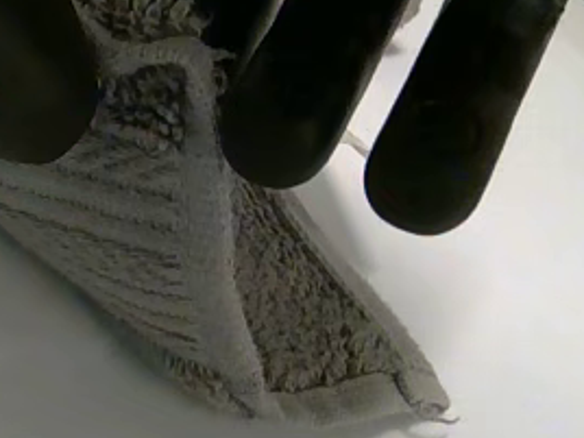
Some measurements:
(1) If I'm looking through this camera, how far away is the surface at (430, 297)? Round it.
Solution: 20cm
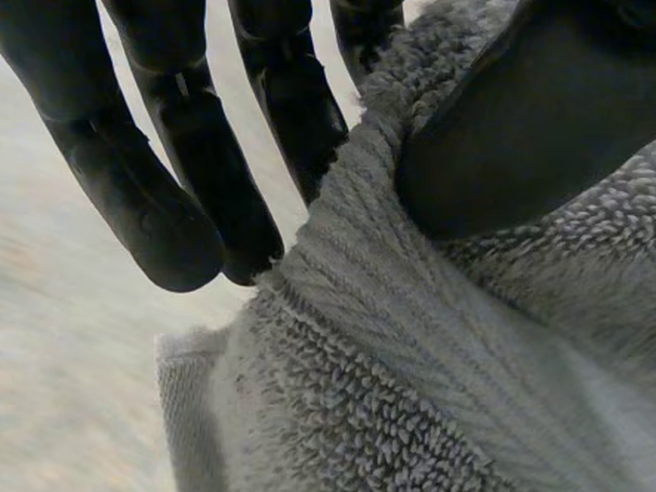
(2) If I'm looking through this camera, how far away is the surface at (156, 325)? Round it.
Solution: 56cm
